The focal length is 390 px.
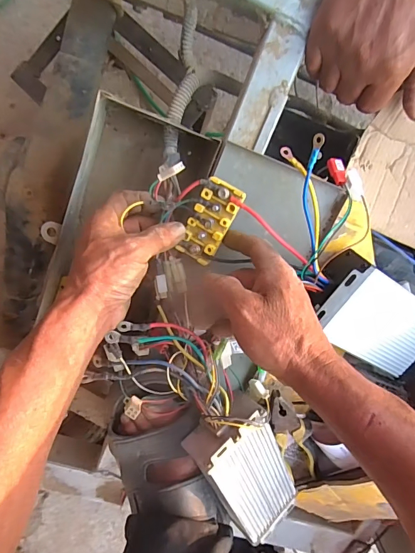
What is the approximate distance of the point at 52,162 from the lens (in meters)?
0.553

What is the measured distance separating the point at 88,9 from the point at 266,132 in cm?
35.4

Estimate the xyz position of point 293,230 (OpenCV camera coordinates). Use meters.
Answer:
(0.088, -0.047, 0.396)

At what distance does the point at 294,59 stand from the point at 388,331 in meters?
0.305

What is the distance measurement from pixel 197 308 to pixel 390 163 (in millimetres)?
252

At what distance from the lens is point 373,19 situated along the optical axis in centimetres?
31.3

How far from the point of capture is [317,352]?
29.1 cm

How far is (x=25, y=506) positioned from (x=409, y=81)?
46.0cm

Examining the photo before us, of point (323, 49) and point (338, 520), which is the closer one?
point (323, 49)

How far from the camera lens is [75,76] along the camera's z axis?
550mm

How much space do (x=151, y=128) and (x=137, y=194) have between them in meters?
0.112

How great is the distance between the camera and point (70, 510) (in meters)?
0.951

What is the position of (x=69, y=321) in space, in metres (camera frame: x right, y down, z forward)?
(-0.109, 0.035, 0.306)

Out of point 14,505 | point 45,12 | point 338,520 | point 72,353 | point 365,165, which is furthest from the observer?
point 45,12

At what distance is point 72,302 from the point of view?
0.311 m

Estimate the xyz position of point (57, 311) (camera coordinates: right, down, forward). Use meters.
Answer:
(-0.117, 0.028, 0.305)

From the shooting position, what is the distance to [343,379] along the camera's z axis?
0.278 m

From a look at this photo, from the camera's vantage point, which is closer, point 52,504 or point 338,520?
point 338,520

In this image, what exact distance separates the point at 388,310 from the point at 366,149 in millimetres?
180

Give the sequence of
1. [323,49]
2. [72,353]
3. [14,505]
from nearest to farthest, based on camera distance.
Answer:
[14,505], [72,353], [323,49]

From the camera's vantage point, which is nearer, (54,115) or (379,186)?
(379,186)

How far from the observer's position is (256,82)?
0.362m

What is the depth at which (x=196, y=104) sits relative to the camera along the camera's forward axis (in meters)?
0.667
